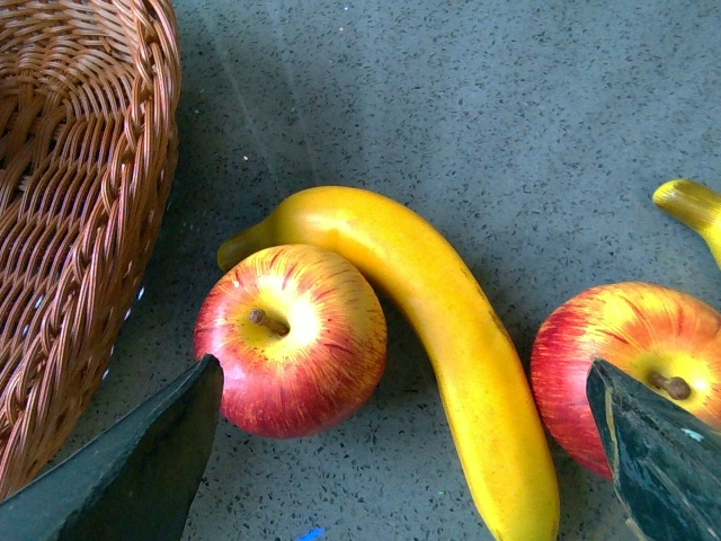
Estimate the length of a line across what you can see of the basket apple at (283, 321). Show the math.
Real size ≈ 6.9 cm
Endpoints: (253, 254), (332, 426)
Apparent size = √((332 − 253)² + (426 − 254)²) = 189 px
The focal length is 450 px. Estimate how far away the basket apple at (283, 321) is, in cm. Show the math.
Depth = focal length × real size / apparent size = 450 × 6.9 / 189 = 16.4 cm
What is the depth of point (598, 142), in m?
0.239
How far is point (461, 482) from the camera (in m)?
0.197
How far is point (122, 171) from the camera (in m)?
0.163
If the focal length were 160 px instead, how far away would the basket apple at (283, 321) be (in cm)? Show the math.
Depth = focal length × real size / apparent size = 160 × 6.9 / 189 = 5.8 cm
